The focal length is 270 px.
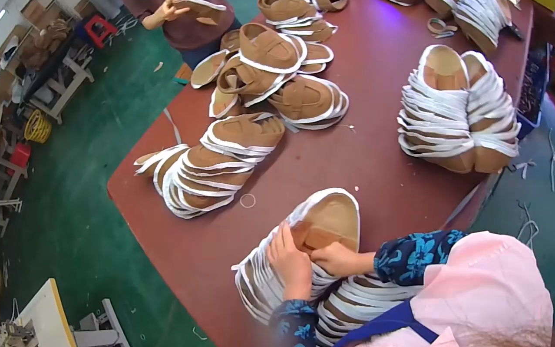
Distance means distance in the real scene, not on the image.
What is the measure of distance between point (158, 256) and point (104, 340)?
3.888 ft

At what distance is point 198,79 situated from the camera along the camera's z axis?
3.351ft

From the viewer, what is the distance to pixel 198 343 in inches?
55.38

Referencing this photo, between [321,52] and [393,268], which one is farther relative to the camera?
[321,52]

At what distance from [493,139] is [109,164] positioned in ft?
8.252

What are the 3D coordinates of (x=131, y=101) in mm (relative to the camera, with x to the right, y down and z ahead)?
(-1286, -622, 2048)

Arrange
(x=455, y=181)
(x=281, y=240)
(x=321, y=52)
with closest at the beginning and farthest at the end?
(x=281, y=240) → (x=455, y=181) → (x=321, y=52)

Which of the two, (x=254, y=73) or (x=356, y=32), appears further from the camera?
(x=356, y=32)

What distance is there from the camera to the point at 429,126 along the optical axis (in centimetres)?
60.5

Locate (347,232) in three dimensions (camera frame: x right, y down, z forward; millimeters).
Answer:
(175, 147, 640)

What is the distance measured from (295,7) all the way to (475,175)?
34.41 inches

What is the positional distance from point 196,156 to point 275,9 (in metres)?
0.660

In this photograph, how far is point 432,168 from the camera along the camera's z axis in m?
0.688

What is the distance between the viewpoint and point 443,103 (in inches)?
23.35

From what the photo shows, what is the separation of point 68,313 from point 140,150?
194.7 cm

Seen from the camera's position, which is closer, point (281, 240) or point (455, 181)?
point (281, 240)

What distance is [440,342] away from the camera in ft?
0.547

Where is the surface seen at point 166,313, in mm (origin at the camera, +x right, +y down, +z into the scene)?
(-723, 949, 1497)

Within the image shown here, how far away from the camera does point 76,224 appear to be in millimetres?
1820

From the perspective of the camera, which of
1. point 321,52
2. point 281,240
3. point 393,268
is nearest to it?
point 393,268

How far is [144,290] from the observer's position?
1574mm

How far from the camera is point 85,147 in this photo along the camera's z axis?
2108 millimetres

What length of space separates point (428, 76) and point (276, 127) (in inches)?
20.01
